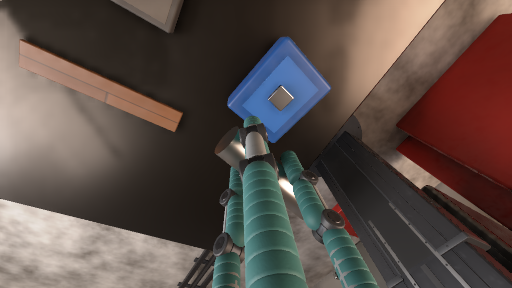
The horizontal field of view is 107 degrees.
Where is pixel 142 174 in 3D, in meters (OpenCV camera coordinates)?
(-0.284, 0.076, 0.479)

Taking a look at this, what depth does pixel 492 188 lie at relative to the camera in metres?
0.898

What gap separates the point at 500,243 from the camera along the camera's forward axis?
611 millimetres

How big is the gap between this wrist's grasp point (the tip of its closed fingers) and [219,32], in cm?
28.4

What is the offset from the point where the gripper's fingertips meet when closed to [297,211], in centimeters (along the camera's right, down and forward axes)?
(3.7, 5.5, 1.6)

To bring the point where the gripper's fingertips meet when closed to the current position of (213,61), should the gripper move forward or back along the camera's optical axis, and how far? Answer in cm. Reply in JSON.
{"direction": "forward", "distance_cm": 19.4}

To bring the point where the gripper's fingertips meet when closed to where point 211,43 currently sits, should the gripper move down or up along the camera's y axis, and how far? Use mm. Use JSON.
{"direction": "up", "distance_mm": 199}

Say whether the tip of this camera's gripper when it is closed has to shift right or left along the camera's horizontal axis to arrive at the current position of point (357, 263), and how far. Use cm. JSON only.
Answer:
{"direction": "right", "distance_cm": 4.6}

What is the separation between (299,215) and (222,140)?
0.110 metres

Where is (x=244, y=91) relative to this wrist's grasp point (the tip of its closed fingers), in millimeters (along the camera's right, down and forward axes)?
(-26, -108, 171)

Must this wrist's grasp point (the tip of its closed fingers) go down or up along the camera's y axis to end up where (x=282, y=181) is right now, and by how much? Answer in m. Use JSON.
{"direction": "down", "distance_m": 0.021}

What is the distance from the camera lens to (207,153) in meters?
0.466

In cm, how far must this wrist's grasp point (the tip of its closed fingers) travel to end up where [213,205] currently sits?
42.7

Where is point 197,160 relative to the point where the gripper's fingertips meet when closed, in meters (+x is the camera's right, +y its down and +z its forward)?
(-0.149, 0.028, 0.297)

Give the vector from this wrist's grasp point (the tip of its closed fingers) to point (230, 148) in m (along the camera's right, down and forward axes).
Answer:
(-0.025, -0.009, -0.025)

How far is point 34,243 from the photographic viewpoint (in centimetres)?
156.3

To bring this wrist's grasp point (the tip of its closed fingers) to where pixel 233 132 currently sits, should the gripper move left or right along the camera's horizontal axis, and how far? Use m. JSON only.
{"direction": "left", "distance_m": 0.024}

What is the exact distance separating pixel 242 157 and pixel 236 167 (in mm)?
13

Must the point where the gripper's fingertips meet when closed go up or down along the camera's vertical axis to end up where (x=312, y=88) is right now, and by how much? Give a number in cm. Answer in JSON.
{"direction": "up", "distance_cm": 11.5}

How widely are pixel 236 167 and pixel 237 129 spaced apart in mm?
32
